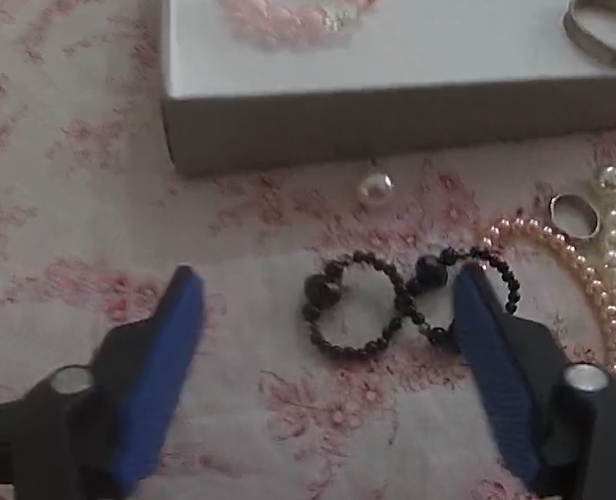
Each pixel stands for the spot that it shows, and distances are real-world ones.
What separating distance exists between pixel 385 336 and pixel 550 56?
0.167 meters

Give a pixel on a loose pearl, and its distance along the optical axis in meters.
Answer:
[376, 187], 0.167 meters

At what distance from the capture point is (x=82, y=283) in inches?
5.89

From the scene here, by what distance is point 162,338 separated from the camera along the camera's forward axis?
0.309 ft

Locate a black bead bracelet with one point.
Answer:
(385, 305)

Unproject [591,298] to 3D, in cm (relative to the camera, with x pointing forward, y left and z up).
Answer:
(15.7, -9.2, -1.9)

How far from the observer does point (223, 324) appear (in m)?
0.147

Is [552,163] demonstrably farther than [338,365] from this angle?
Yes

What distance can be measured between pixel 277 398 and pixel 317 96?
86 millimetres

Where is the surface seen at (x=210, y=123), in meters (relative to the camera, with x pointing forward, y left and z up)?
(0.152, 0.029, 0.037)

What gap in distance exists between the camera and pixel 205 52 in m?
0.204

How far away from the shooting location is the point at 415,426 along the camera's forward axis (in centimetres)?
13.5

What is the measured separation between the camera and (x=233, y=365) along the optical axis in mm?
142

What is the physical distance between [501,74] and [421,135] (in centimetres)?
6.9

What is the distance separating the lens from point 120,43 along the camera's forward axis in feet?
0.684

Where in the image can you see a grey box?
[462, 120]

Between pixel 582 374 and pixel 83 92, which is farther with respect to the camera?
pixel 83 92

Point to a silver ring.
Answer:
[578, 214]

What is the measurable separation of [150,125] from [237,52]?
2.02 inches

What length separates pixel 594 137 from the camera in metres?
0.195

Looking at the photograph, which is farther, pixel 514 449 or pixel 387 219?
pixel 387 219
